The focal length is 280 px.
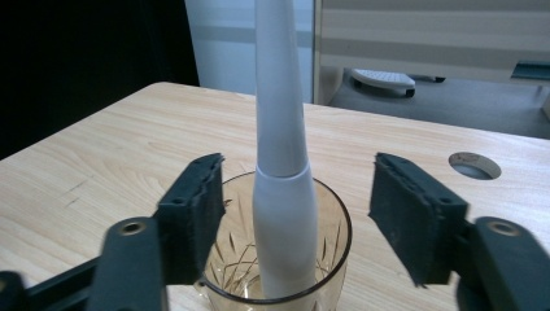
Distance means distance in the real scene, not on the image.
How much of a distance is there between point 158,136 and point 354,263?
1.006 ft

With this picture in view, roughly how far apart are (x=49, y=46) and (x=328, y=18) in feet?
3.74

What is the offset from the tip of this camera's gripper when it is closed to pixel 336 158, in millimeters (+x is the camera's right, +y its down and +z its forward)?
(65, -2, 222)

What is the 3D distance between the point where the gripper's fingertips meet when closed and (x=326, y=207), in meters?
0.05

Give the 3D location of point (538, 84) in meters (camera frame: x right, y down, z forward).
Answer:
(0.984, -0.262, 1.044)

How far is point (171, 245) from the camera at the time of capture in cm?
7.2

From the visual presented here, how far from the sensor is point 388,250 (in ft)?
0.76

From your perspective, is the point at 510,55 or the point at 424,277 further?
the point at 510,55

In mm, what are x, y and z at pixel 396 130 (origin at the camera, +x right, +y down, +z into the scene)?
(163, -34, 376)

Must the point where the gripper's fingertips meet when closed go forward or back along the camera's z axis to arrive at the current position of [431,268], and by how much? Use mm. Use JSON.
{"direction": "back", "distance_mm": 40}

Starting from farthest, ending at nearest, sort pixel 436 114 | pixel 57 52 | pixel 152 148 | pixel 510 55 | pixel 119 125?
pixel 436 114
pixel 57 52
pixel 510 55
pixel 119 125
pixel 152 148

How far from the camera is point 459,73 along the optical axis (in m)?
1.13

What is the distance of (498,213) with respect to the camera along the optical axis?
25.5cm

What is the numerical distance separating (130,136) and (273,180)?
368mm

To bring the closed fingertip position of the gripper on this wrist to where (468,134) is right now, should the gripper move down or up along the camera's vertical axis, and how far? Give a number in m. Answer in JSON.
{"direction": "up", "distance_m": 0.034}

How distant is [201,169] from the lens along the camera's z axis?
0.294 feet

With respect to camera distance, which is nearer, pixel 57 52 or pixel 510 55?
pixel 510 55

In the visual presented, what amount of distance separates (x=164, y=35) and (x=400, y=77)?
4.318 feet

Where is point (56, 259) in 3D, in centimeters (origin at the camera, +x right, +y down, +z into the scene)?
(-18.7, 9.0, 24.0)

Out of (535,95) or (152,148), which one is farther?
(535,95)

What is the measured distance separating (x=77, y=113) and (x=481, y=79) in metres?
1.72

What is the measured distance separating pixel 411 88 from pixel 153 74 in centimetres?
142.5

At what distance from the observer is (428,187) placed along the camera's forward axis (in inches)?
3.01

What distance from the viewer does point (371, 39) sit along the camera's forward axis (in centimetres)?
121.0

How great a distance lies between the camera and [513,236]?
6.1cm

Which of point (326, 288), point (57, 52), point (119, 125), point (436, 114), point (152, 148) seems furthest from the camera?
point (436, 114)

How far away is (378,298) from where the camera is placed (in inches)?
7.87
